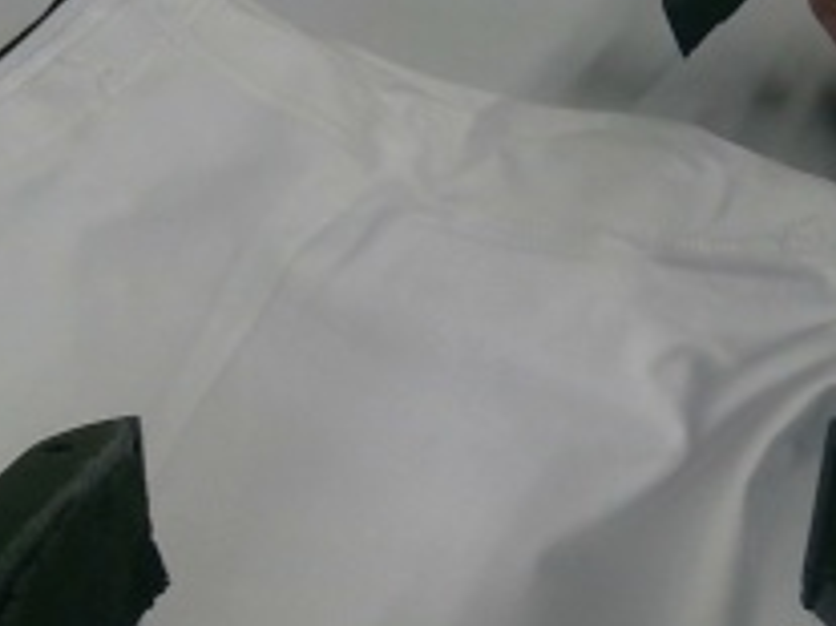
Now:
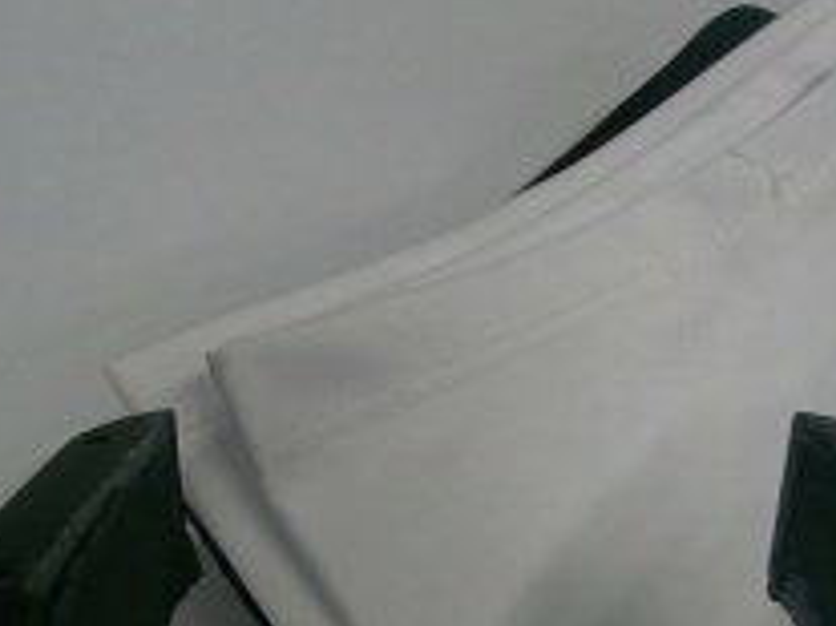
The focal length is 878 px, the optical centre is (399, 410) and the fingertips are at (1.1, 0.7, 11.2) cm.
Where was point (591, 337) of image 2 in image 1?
out of view
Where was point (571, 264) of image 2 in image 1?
out of view
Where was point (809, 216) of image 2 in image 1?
[132, 100]
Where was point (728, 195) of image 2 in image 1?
[65, 92]
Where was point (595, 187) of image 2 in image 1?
out of view
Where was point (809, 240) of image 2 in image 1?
[134, 115]
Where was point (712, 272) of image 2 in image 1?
[61, 144]
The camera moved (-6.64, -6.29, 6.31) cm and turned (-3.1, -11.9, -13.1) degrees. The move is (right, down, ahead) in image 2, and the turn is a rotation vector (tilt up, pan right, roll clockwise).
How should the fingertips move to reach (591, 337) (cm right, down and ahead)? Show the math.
Match in image 1: out of view, so can't triangulate
Depth: about 12.7 cm
Right of the camera = (x - centre x) * depth / focal length = (591 - 399) * 12.7 / 878 = 2.8 cm
Down from the camera = (y - centre y) * depth / focal length = (337 - 410) * 12.7 / 878 = -1.1 cm
From the fingertips = (right, down, depth) - fingertips = (2.8, -1.1, 12.7) - (1.1, 0.7, 11.2) = (1.7, -1.8, 1.5) cm
Would closing now pinch that exact spot? no
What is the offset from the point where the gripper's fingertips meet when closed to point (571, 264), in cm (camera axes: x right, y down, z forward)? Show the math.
Match in image 1: out of view, so can't triangulate
Depth: about 12.9 cm
Right of the camera = (x - centre x) * depth / focal length = (571 - 399) * 12.9 / 878 = 2.5 cm
Down from the camera = (y - centre y) * depth / focal length = (264 - 410) * 12.9 / 878 = -2.1 cm
From the fingertips = (right, down, depth) - fingertips = (2.5, -2.1, 12.9) - (1.1, 0.7, 11.2) = (1.4, -2.8, 1.7) cm
Would closing now pinch that exact spot? no
